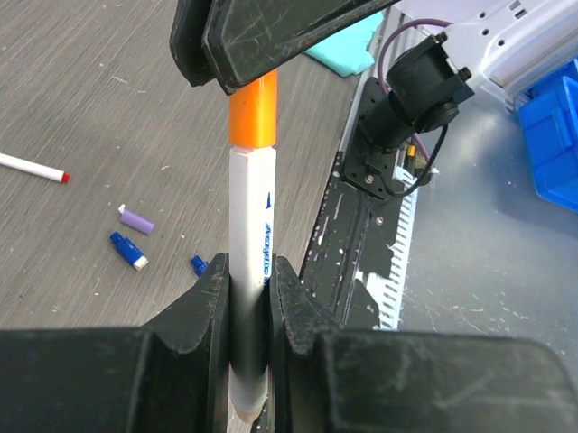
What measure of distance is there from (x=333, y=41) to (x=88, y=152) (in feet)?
1.26

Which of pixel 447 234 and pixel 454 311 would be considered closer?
pixel 454 311

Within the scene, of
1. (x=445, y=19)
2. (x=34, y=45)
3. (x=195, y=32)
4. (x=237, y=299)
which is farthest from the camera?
(x=445, y=19)

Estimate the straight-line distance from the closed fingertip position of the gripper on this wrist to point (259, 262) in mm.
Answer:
42

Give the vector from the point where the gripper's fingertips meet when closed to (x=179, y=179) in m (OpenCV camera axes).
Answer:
(-0.097, -0.057, 0.248)

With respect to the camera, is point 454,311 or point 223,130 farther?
point 454,311

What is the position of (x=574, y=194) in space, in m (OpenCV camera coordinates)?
(0.450, -0.035, 0.658)

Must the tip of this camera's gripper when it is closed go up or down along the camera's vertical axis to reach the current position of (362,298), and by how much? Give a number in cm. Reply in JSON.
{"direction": "down", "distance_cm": 7.2}

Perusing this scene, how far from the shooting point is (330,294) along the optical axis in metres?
0.43

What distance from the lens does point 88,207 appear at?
34.3 centimetres

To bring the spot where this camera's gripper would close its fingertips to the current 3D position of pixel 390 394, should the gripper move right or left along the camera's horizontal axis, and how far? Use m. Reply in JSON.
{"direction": "right", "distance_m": 0.025}

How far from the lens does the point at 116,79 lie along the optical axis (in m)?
0.41

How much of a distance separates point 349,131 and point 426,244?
18.1 centimetres

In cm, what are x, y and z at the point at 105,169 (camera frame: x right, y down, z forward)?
(-17.9, -4.6, 36.4)

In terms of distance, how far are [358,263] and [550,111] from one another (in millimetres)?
482

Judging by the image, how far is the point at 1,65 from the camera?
353mm

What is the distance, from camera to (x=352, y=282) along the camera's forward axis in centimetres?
44.4

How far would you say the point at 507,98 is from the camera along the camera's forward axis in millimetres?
764

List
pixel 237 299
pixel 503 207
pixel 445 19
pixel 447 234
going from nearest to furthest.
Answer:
pixel 237 299, pixel 447 234, pixel 503 207, pixel 445 19

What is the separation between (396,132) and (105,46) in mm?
357

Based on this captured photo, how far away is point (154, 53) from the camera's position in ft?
1.45

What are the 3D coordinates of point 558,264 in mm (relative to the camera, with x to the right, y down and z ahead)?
(411, 74, 634)

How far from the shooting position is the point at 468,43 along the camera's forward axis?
0.41 meters

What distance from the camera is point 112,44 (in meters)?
0.42

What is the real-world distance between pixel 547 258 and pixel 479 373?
0.71 m

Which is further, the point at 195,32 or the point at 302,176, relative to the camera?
the point at 302,176

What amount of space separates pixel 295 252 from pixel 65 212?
9.15 inches
